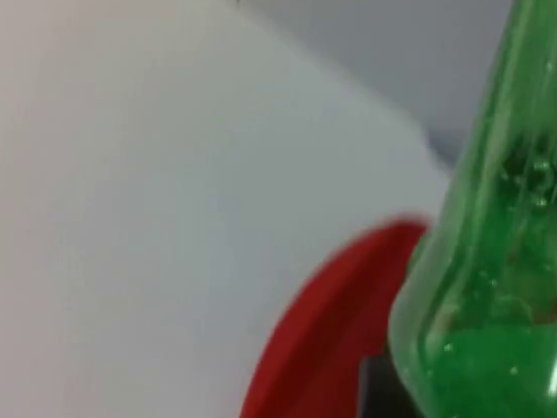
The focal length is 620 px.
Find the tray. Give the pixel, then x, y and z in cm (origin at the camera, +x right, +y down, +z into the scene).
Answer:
[316,355], at (2.7, 10.6, 44.2)

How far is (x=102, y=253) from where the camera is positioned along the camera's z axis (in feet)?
1.702

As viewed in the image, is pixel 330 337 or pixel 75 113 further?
pixel 75 113

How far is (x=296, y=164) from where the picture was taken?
60.1 centimetres

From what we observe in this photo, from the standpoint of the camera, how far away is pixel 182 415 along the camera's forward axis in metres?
0.429

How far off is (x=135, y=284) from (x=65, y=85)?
0.884 feet

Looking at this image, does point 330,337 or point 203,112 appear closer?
point 330,337

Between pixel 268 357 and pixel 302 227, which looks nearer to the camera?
pixel 268 357

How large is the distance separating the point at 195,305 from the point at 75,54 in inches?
14.05

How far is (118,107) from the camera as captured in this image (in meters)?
0.642

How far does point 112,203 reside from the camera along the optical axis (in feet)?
1.822

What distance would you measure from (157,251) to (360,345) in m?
0.187

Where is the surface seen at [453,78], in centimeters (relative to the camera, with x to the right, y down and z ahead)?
(15.9, -11.9, 56.9)

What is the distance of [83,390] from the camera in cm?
43.8

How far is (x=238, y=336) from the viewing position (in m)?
0.473

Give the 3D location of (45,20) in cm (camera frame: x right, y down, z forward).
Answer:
(-26.8, -21.7, 73.2)

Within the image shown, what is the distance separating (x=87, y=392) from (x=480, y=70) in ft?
1.351

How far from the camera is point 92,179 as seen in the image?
57.4 centimetres
